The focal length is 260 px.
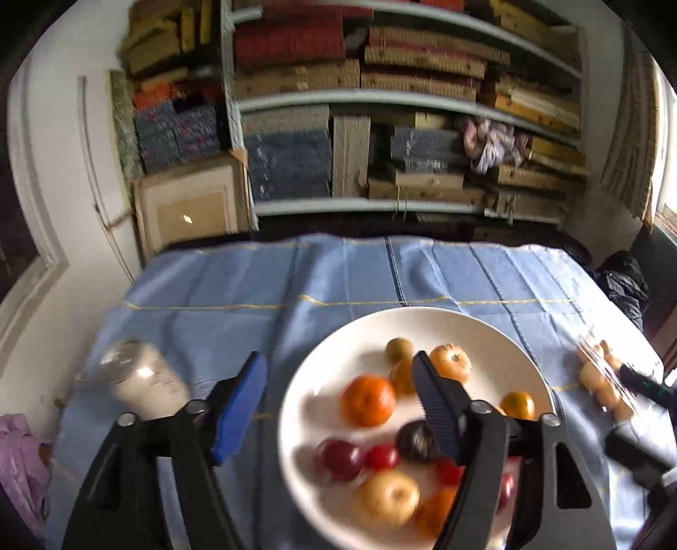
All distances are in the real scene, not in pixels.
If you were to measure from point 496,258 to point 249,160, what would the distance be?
3.618 ft

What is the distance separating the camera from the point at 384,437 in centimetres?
20.1

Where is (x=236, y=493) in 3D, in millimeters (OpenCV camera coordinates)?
(-89, 177, 159)

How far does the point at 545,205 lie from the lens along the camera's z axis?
105.5 centimetres

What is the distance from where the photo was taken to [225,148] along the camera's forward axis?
1041 millimetres

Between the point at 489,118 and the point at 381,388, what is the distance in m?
1.352

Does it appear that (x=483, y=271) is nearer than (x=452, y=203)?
Yes

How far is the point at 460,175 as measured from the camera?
109.2cm

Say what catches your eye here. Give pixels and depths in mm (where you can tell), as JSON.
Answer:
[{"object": "creased blue cloth", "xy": [237, 292], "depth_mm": 365}, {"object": "panelled white door", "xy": [50, 177]}, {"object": "cardboard box", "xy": [191, 207], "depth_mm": 1042}]

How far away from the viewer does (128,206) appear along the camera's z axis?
100.3cm

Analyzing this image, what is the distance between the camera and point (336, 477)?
0.153 m

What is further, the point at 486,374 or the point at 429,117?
the point at 429,117

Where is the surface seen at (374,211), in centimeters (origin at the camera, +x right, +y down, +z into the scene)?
(16.6, -36.8, 120.9)

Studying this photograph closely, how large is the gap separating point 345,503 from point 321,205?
3.911 ft

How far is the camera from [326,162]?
109.7cm

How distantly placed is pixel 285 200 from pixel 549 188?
1388mm

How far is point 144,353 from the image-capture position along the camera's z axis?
17.6 cm

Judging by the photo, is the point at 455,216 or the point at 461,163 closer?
the point at 461,163
